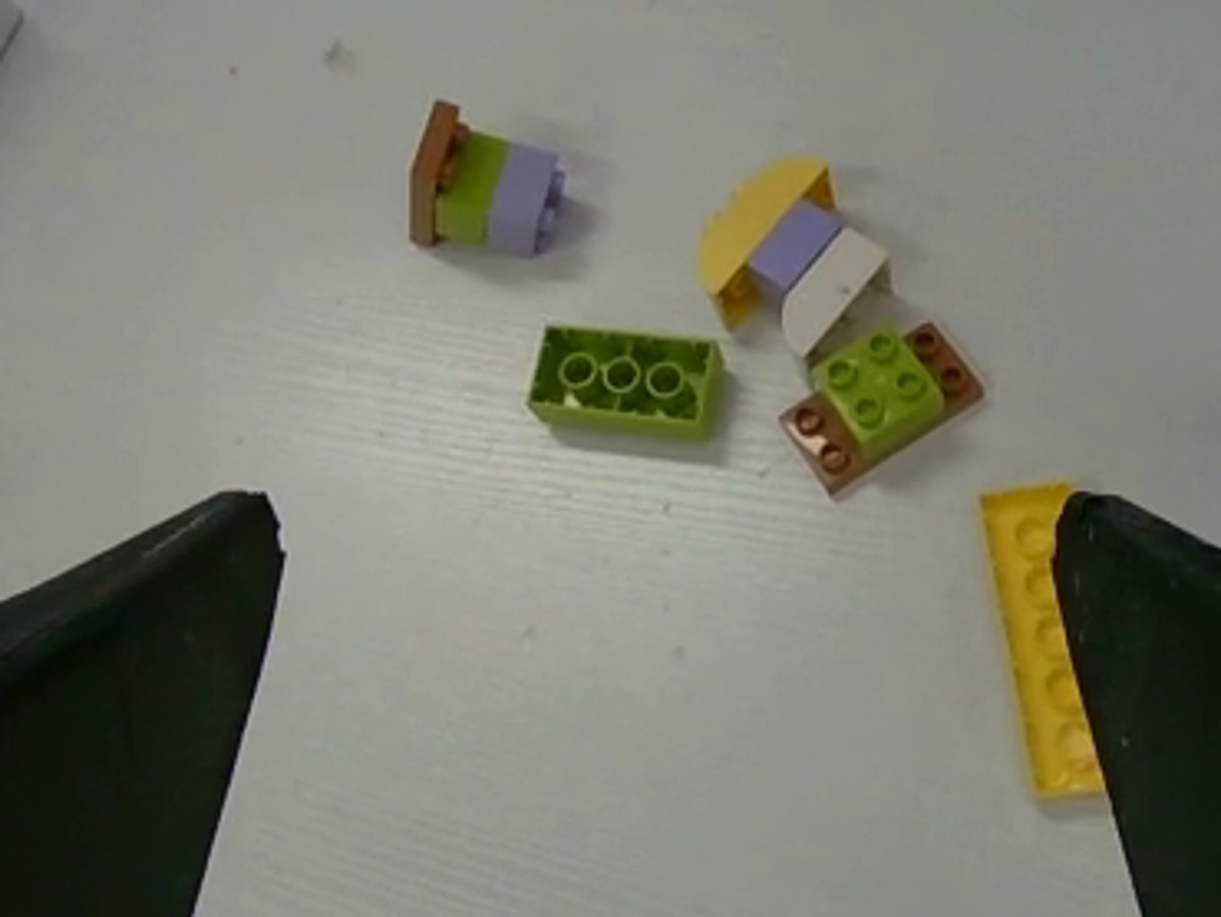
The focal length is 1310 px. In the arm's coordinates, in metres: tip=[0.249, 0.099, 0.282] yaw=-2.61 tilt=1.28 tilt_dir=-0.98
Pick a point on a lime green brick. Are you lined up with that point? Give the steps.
Lime green brick: pixel (879, 384)
Spot straight below the gripper: (858, 774)
Error right in the picture: about 0.016 m
Error up in the picture: about 0.118 m
Picture right, in the arm's axes = (cos(yaw), sin(yaw)) = (cos(-2.61), sin(-2.61)) = (-0.862, -0.507)
Picture up, in the arm's axes = (-sin(yaw), cos(yaw)) = (0.507, -0.862)
Move = error right * picture right + error up * picture up = 0.016 * (-0.862, -0.507) + 0.118 * (0.507, -0.862) = (0.046, -0.110) m
New position = tip + move = (0.249, 0.099) + (0.046, -0.110) = (0.295, -0.011) m
Distance to move = sqrt(0.046^2 + (-0.110)^2) = 0.119 m
Lined up (within 0.02 m)? 0.119 >= 0.02, so no
